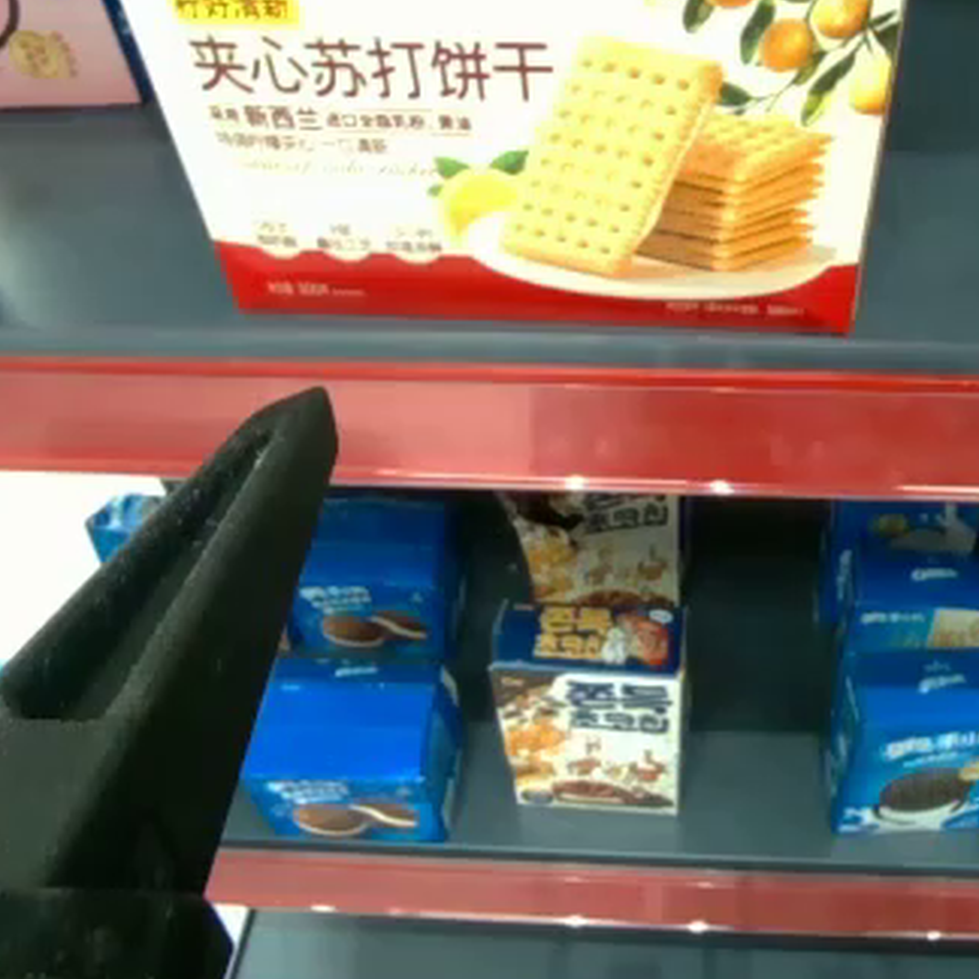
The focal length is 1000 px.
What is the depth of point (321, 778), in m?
0.575
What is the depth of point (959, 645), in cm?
58.4
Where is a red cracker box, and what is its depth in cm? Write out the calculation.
Location: (539, 128)
Edge pixels: (173, 132), (880, 132)
Span in pixels = 880 - 173 = 707 px
Actual span ≈ 19.1 cm
Depth = focal length × actual span / span in pixels = 1000 × 19.1 / 707 = 27.0 cm
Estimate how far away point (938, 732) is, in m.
0.532
